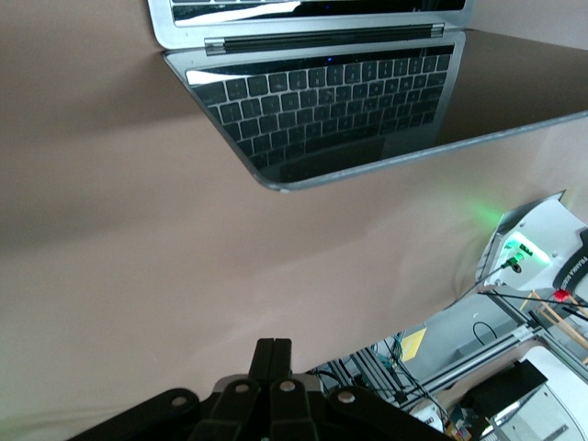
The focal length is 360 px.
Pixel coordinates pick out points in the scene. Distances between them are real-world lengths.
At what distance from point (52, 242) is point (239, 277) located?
0.656 ft

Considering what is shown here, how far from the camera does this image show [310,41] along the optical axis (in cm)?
29.7

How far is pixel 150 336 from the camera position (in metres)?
0.427

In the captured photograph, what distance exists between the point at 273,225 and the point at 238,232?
4.2cm

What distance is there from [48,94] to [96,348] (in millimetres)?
285

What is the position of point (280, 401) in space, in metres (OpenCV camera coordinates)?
(-0.005, 0.054, 0.108)

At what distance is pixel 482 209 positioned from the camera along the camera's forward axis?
24.36 inches

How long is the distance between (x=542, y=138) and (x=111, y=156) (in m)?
0.623

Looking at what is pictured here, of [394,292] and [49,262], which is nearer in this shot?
[49,262]

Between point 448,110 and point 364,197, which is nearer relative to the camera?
point 448,110

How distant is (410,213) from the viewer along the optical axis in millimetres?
524

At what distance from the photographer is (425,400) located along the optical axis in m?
1.273

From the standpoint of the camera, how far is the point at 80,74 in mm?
244

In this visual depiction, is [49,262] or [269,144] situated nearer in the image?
[269,144]

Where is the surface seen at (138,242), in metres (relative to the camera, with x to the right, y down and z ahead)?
(-0.153, 0.017, 0.343)

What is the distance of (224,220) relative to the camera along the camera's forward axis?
0.375 m

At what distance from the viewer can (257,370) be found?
131 mm

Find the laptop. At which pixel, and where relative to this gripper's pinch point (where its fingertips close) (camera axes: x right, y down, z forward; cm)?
[321, 101], offset (2.3, -12.8, 2.4)
